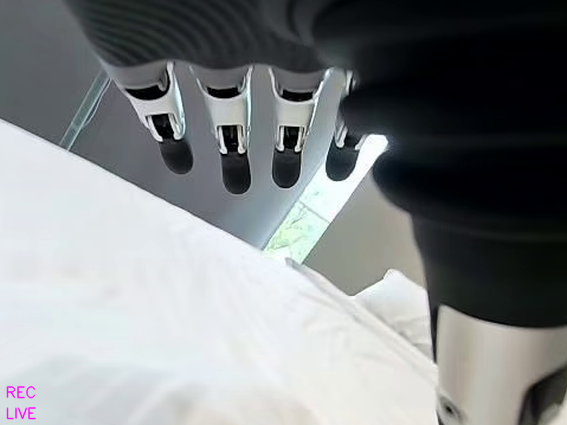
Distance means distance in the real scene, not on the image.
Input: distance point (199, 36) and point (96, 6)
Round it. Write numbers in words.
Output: two centimetres
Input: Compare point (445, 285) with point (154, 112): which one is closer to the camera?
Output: point (445, 285)
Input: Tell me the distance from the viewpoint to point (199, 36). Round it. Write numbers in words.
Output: eight centimetres
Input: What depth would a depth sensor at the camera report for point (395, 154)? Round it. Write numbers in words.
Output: seven centimetres
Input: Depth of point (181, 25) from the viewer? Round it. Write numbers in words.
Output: eight centimetres
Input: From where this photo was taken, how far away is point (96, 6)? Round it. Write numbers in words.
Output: eight centimetres
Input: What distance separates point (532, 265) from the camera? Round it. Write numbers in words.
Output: six centimetres
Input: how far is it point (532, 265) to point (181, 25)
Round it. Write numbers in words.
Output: eight centimetres
